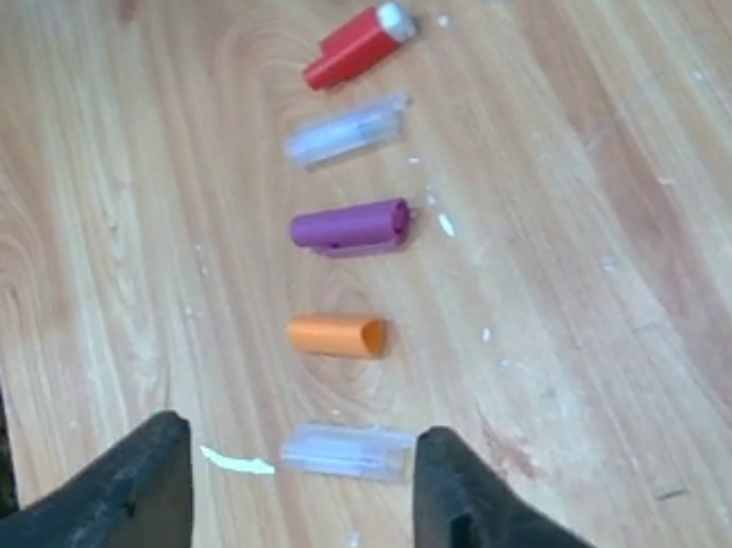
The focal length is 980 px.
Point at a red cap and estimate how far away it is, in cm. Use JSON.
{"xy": [372, 35], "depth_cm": 31.8}
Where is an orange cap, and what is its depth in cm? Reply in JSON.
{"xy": [325, 334], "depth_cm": 30.8}
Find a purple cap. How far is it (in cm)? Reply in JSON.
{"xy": [345, 232], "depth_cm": 31.1}
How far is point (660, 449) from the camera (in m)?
0.250
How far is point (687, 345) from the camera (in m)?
0.252
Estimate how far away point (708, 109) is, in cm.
26.1
